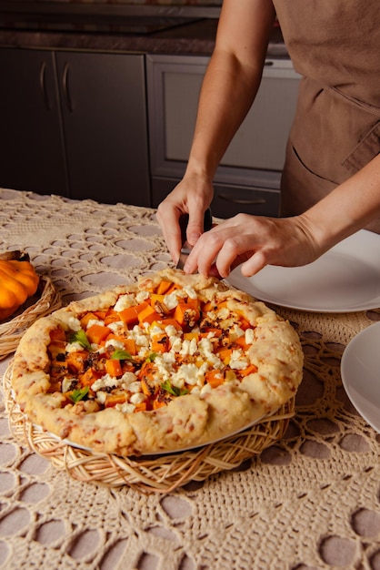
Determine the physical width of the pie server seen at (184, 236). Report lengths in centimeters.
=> 4.2 centimeters
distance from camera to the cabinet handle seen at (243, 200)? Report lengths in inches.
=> 104.3 inches
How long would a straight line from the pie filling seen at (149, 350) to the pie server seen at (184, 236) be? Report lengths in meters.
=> 0.269 meters
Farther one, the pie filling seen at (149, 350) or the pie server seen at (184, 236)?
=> The pie server
